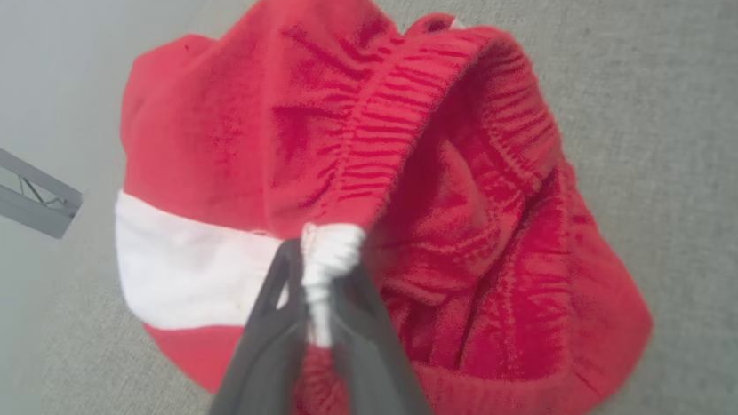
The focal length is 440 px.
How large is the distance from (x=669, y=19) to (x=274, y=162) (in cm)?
16.4

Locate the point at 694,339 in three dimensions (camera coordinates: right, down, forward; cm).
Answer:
(9.2, 3.7, 12.9)

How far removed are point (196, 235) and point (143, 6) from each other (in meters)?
0.636

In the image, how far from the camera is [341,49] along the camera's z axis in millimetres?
104

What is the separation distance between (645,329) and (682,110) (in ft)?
0.260

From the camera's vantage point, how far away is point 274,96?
0.326 feet

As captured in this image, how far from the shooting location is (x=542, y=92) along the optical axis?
6.94 inches

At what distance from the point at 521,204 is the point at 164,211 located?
0.311ft

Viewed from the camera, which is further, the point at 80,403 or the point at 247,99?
the point at 80,403

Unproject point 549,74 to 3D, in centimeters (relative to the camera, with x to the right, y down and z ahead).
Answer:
(7.0, -5.2, 17.9)

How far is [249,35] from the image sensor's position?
0.107m

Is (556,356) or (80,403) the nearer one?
(556,356)

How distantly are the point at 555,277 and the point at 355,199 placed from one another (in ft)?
0.192

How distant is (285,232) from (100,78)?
0.615 metres

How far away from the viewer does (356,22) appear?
107 mm

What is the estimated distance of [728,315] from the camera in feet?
0.423

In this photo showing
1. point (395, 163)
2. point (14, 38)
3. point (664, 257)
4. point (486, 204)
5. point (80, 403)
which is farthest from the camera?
point (14, 38)

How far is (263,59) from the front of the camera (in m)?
0.107

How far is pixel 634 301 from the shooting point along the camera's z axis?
128 millimetres

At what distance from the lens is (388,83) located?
100 millimetres

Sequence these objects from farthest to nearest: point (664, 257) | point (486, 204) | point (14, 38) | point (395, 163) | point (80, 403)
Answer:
point (14, 38) → point (80, 403) → point (664, 257) → point (486, 204) → point (395, 163)

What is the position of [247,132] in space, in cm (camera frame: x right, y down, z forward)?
(-3.1, -1.9, 10.8)

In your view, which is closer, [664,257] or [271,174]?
[271,174]
